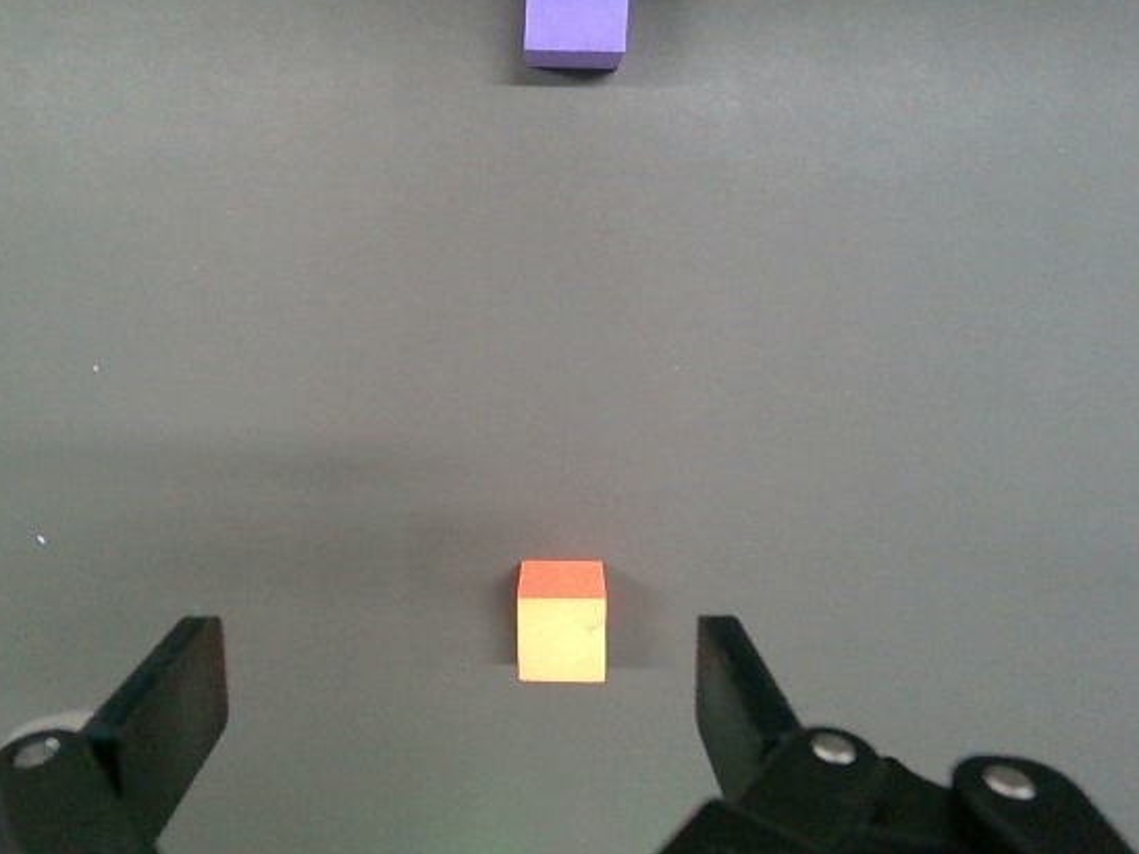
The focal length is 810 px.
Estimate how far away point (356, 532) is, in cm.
60.8
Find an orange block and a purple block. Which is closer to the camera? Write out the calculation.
Orange block: at (560, 622), depth ~ 55.0 cm
Purple block: at (576, 5), depth ~ 47.7 cm
Depths: 47.7 < 55.0
Answer: purple block
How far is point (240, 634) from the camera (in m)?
0.630
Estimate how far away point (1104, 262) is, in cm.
53.6
